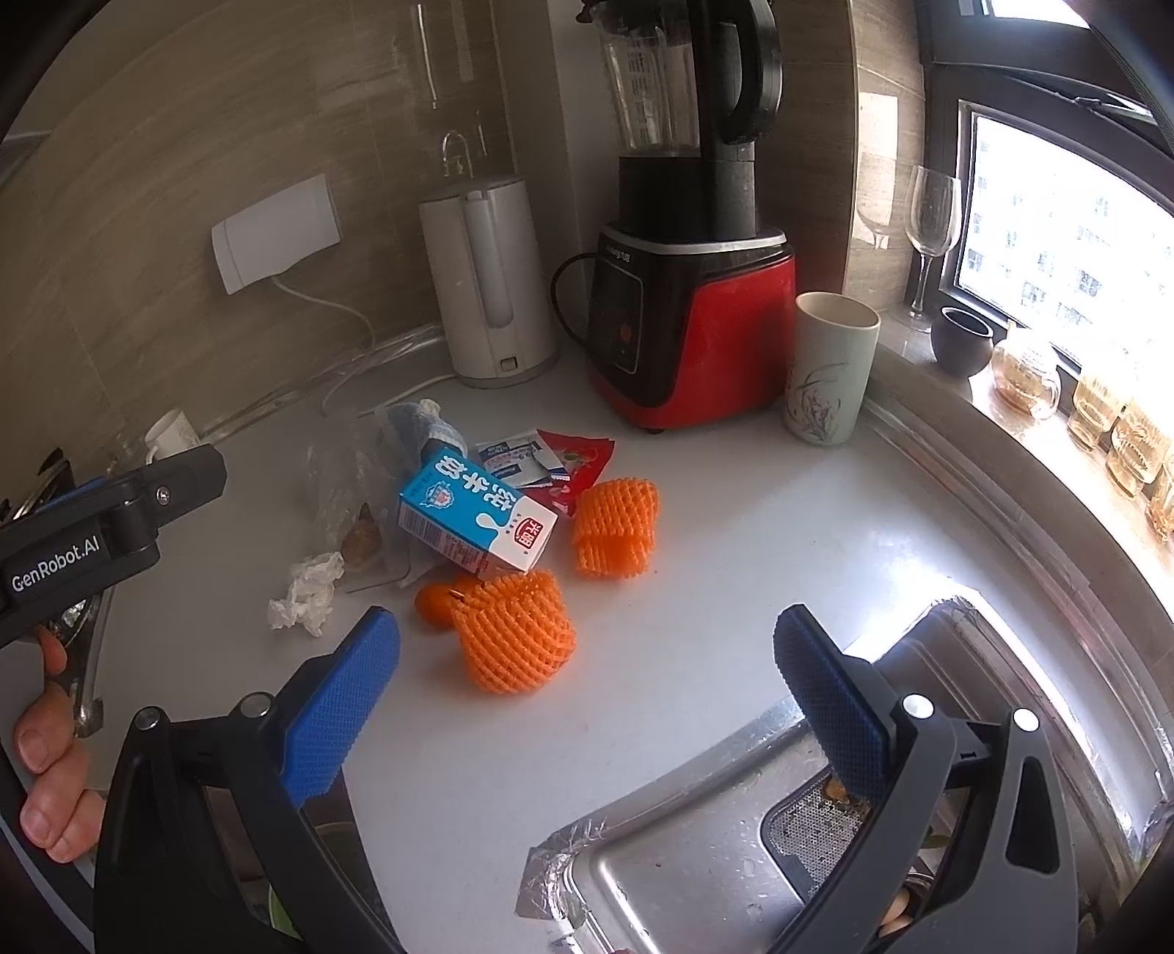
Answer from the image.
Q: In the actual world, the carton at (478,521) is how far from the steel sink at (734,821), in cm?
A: 26.5 centimetres
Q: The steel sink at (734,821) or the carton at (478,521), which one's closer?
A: the steel sink
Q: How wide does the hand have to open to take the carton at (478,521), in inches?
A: 2.9 inches
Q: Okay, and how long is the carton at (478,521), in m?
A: 0.112 metres
